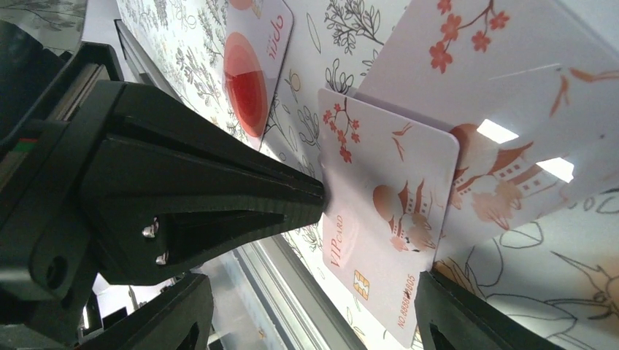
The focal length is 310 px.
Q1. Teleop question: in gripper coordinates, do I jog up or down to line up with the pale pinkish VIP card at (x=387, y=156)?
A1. up

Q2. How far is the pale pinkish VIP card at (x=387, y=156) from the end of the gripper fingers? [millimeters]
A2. 46

